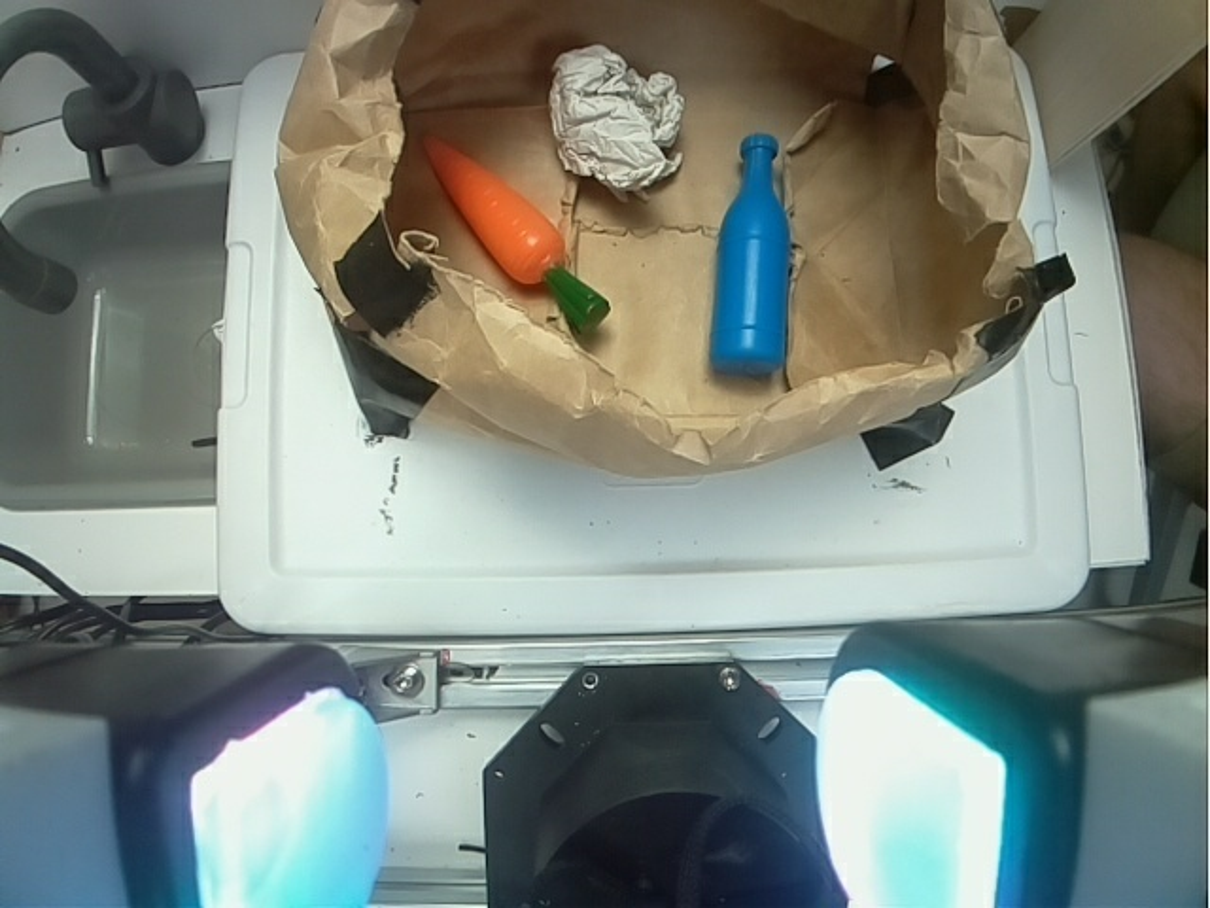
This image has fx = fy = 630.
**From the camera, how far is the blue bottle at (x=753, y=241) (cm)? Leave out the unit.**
26.9

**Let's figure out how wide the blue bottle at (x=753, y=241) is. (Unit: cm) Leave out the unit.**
3.0

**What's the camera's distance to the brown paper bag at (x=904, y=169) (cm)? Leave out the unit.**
28.3

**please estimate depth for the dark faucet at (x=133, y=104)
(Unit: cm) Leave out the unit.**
28.5

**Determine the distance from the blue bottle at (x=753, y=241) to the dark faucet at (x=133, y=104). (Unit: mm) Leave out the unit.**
308

